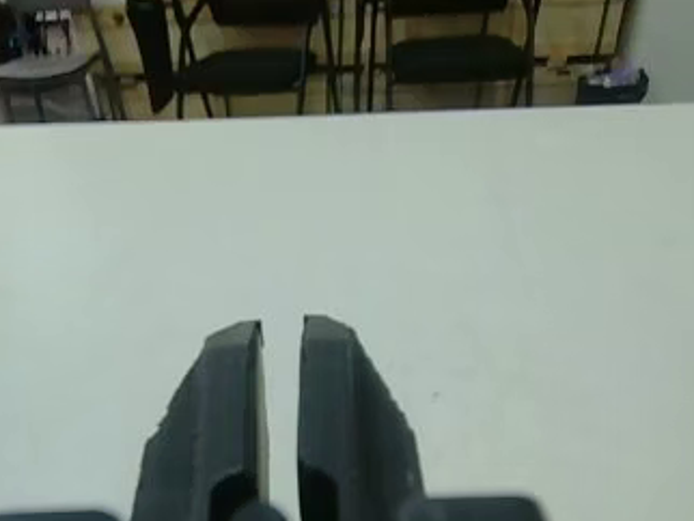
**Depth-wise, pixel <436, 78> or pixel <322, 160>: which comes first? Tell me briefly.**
Going with pixel <322, 160>.

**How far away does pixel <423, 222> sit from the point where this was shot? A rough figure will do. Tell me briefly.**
Close to 425 mm.

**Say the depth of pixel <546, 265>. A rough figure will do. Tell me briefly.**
Roughly 368 mm.

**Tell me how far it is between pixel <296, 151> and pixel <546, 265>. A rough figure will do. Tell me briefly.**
It comes to 267 mm.

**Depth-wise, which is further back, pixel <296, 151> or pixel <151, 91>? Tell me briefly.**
Looks like pixel <151, 91>.

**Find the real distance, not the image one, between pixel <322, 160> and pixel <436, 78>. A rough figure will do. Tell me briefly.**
The distance is about 1907 mm.

